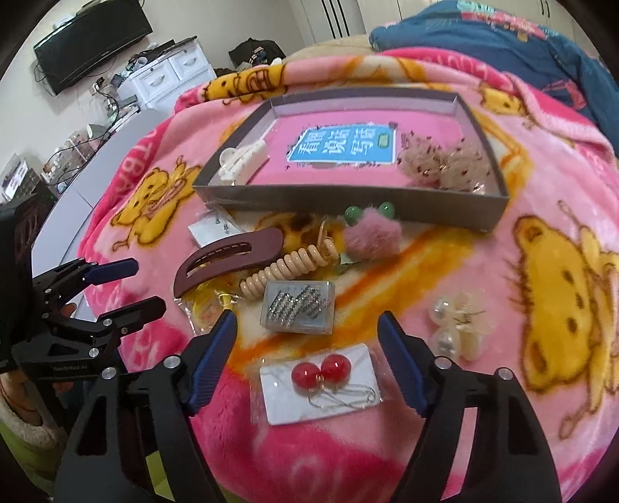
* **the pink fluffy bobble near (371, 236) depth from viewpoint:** 15 centimetres.
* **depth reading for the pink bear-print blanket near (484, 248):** 15 centimetres.
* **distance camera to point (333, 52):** 72 centimetres.
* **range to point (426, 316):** 14 centimetres.
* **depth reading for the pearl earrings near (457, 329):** 11 centimetres.
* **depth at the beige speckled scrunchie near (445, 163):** 17 centimetres.
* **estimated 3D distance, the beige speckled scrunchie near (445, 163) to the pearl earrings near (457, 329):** 14 centimetres.
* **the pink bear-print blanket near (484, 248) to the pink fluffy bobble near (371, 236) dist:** 10 centimetres.
